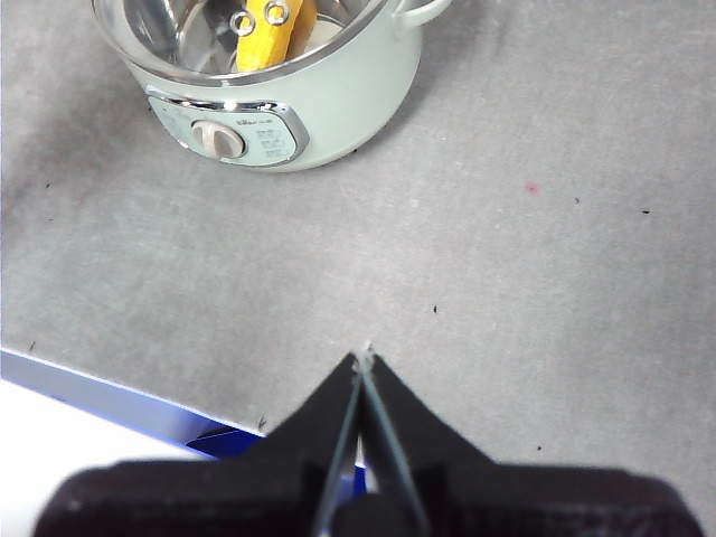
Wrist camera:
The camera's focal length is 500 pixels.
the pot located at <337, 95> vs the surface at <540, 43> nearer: The pot located at <337, 95>.
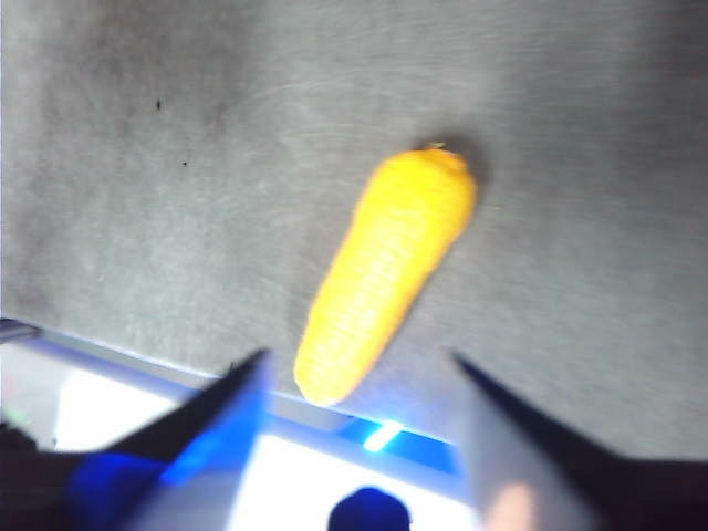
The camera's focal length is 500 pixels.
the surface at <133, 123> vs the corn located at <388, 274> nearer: The corn located at <388, 274>.
